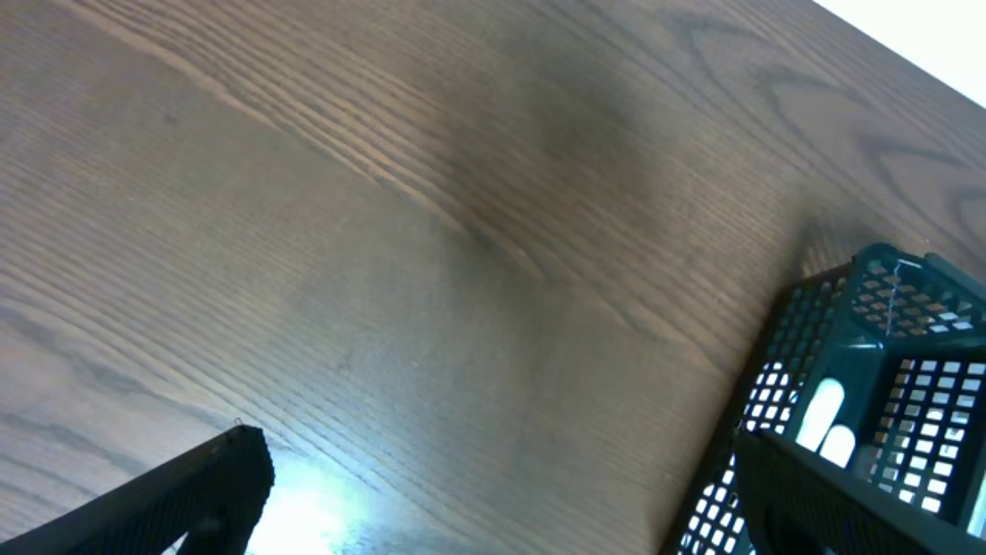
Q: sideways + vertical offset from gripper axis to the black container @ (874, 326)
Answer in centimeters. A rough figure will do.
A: right by 29 cm; down by 13 cm
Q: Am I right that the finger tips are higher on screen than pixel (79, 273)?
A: no
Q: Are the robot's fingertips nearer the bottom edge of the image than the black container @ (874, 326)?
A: yes
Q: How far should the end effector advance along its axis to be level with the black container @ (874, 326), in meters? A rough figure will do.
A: 0.26 m
